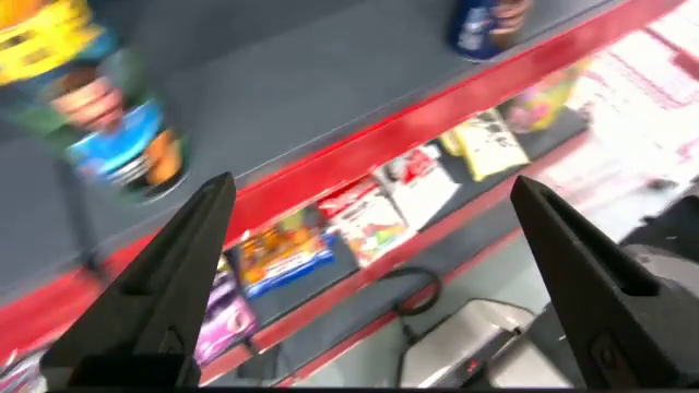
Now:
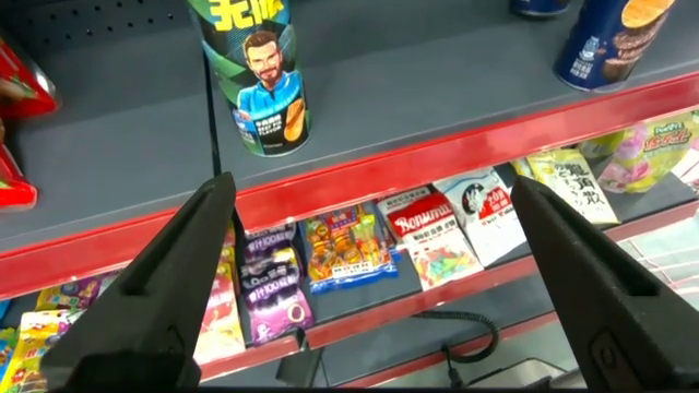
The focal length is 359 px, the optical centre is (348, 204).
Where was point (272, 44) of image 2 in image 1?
[100, 81]
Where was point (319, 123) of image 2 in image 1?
[202, 146]
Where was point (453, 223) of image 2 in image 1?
[379, 194]
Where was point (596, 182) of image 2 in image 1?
[506, 127]
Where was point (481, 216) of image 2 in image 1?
[405, 181]
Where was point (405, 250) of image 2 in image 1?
[337, 231]
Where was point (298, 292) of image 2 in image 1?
[238, 298]
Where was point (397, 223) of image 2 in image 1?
[322, 206]
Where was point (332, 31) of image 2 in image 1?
[199, 21]
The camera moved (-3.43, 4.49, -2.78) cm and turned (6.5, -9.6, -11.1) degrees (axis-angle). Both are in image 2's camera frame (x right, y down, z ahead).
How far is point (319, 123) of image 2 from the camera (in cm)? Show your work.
In image 1: (202, 146)
Lens distortion: small
With the camera's turn undone = (202, 146) rotated by (-6.5, 9.6, 11.1) degrees = (278, 169)
Parallax in y = 169 - 123 = 46 px
Pixels from centre = 169 - 204 = -35 px
Depth = (focal length · move down - pixels from centre · move ahead) / parallax = (359 · 4.49 - (-35) · (-2.78)) / 46 = (1611.91 - 97.3) / 46 = 1514.61 / 46 = 32.9 cm
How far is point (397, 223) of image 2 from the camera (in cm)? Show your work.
In image 1: (322, 206)
Lens distortion: small
With the camera's turn undone = (322, 206) rotated by (-6.5, 9.6, 11.1) degrees = (378, 248)
Parallax in y = 248 - 223 = 25 px
Pixels from centre = 248 - 204 = 44 px
Depth = (focal length · move down - pixels from centre · move ahead) / parallax = (359 · 4.49 - 44 · (-2.78)) / 25 = (1611.91 - (-122.32)) / 25 = 1734.23 / 25 = 69.4 cm
